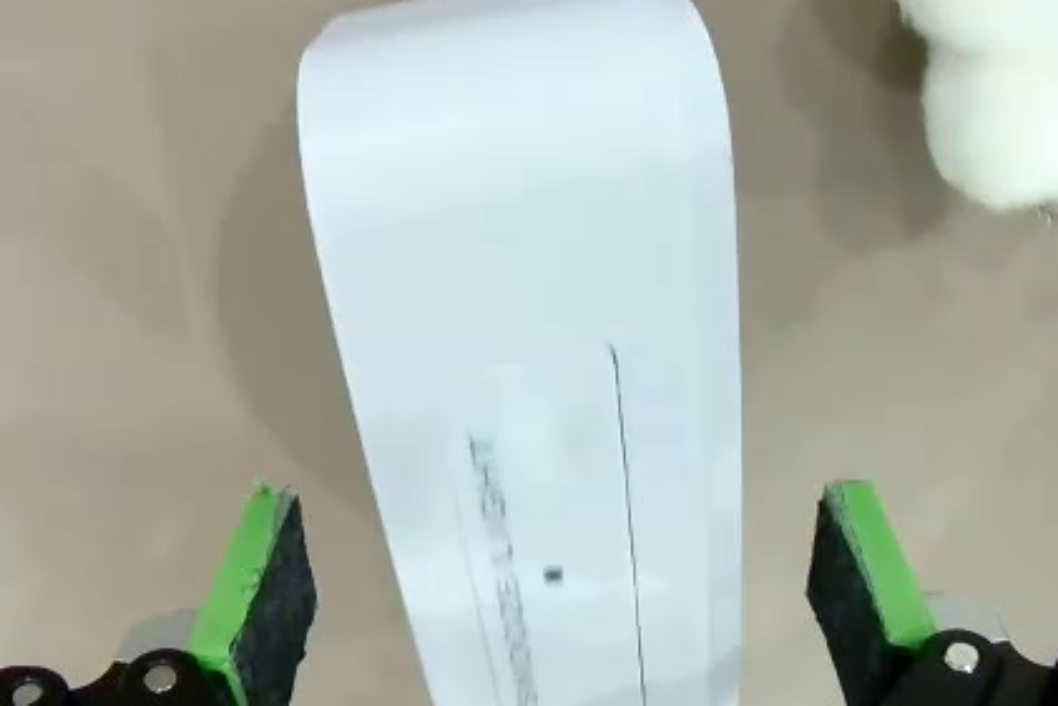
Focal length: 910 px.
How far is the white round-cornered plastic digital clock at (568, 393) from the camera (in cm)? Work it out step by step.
Real size ≈ 4.5 cm
Opposite edges: (358, 423), (738, 369)
Size in pixels = √((738 − 358)² + (423 − 369)²) = 384 px
Depth = focal length × real size ÷ size in pixels = 910 × 4.5 ÷ 384 = 10.7 cm
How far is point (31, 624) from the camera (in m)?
0.197
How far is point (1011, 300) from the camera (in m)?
0.195
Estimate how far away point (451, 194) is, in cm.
9.3
